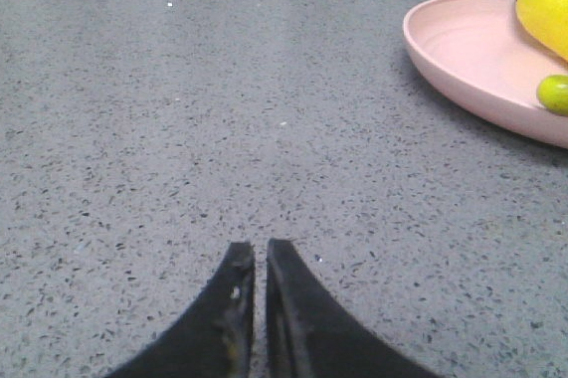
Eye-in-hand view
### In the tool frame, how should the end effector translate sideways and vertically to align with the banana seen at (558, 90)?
Right: 12.6 centimetres / up: 2.7 centimetres.

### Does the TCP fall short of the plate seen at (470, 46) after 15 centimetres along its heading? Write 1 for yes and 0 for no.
1

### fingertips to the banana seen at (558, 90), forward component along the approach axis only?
10.3 centimetres.

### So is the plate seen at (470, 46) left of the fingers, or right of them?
Right.

